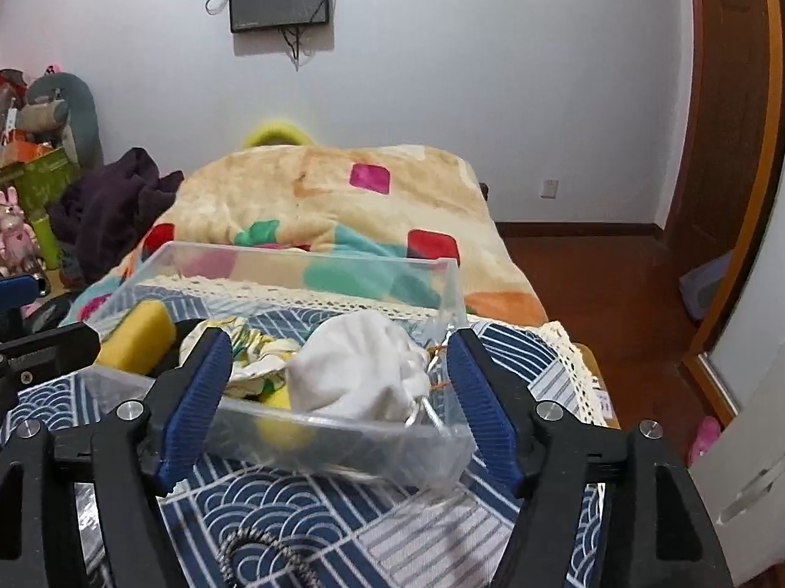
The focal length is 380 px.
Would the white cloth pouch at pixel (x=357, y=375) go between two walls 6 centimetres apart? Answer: no
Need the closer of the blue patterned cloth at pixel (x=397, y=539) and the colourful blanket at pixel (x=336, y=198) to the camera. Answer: the blue patterned cloth
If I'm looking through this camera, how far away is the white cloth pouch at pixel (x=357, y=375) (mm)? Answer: 186 millimetres
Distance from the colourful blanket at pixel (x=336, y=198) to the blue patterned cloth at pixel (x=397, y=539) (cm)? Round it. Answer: 59 centimetres
